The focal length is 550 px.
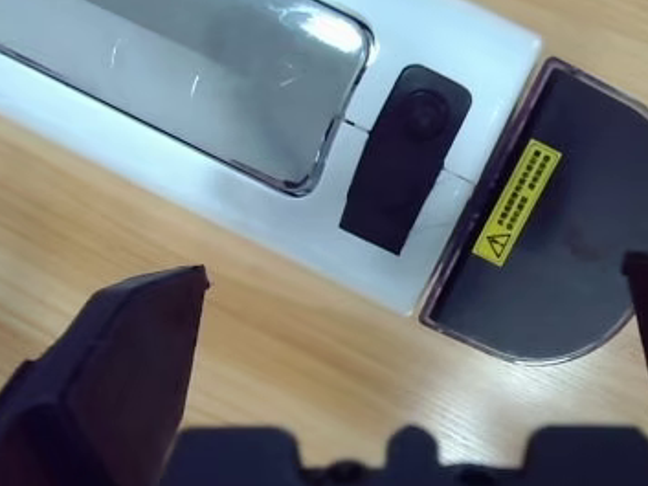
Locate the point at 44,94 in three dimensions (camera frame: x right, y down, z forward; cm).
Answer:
(-8.2, -4.4, 18.2)

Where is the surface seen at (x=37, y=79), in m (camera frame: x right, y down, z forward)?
(-0.083, -0.047, 0.180)

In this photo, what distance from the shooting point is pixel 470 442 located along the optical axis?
0.37m

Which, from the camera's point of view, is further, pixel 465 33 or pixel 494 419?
pixel 494 419

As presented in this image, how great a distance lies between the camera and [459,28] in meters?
0.15

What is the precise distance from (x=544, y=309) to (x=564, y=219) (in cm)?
3.4

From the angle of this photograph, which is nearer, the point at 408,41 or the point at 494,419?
the point at 408,41

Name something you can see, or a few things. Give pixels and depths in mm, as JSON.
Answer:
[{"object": "black button", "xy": [412, 136], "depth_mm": 144}, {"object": "grey tank lid", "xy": [560, 219], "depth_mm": 187}]

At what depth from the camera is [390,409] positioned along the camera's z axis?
15.00 inches

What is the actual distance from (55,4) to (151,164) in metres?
0.05

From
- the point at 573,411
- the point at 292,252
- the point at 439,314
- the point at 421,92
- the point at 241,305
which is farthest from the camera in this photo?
the point at 241,305

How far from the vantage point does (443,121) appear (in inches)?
5.61

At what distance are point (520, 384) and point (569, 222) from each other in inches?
8.09

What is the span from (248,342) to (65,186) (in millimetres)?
173

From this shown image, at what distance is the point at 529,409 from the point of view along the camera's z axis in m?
0.35

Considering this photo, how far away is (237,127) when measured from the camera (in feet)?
0.53

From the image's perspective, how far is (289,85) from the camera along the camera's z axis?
155 mm

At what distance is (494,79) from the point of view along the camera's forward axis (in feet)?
0.47
